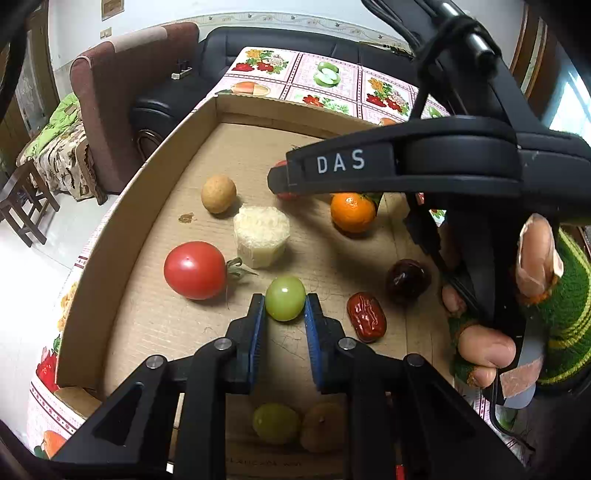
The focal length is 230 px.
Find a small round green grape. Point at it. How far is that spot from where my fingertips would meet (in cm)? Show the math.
Where the fingertips would meet: pixel (283, 301), depth ≈ 13.1 cm
Small round green grape: pixel (285, 298), depth ≈ 11.4 cm
Ahead = object depth - fingertip depth = 11.4 - 13.1 = -1.7 cm
Right of the fingertips ≈ 0.1 cm
Down from the fingertips ≈ -0.6 cm
Total distance = √(ahead² + right² + down²) = √((-1.7)² + 0.1² + (-0.6)²) = 1.8 cm
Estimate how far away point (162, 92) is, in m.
0.882
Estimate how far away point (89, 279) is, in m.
0.090
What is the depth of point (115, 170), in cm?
96.9
